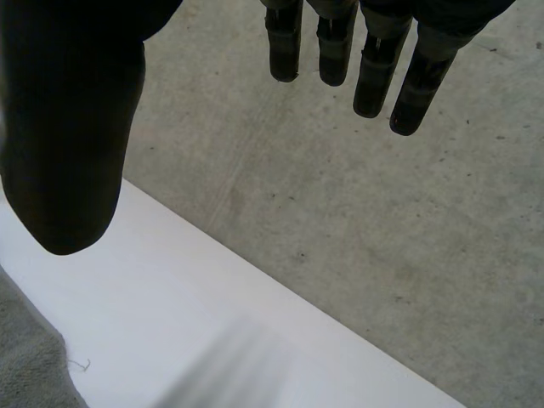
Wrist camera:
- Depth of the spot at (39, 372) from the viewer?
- I'd estimate 29 cm.
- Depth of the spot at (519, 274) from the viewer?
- I'd estimate 57 cm.
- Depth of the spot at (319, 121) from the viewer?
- I'd estimate 65 cm.
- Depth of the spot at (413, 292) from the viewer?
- I'd estimate 63 cm.
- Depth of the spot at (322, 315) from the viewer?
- I'd estimate 66 cm.
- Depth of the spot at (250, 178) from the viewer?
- I'd estimate 71 cm.
